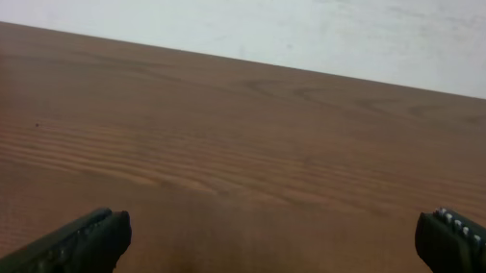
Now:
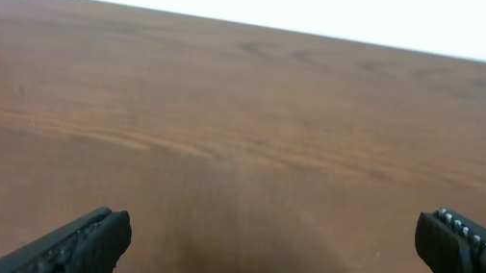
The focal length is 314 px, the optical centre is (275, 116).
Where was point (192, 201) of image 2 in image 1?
[197, 237]
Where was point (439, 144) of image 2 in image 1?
[436, 180]
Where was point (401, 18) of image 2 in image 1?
[397, 57]
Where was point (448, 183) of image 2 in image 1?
hidden
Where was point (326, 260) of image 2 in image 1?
out of view
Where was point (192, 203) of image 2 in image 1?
[197, 239]
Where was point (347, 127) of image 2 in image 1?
[347, 163]
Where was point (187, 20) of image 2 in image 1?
[193, 58]
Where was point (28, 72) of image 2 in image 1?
[42, 108]
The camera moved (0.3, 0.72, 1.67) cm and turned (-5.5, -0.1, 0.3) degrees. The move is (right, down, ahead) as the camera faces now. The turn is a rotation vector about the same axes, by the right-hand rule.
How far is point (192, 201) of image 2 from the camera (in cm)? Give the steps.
Match in image 1: (197, 237)
Lens distortion: small
Corrected for the turn = (197, 237) rotated by (5.5, 0.1, -0.3) degrees = (201, 204)
Parallax in x = 201 − 192 = 9 px, too small to triangulate
Depth ≈ 26.5 cm
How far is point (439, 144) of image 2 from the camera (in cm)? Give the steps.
Match in image 1: (436, 180)
Lens distortion: small
Corrected for the turn = (436, 180) rotated by (5.5, 0.1, -0.3) degrees = (435, 148)
Parallax in x = 435 − 439 = -4 px, too small to triangulate
Depth ≈ 38.2 cm
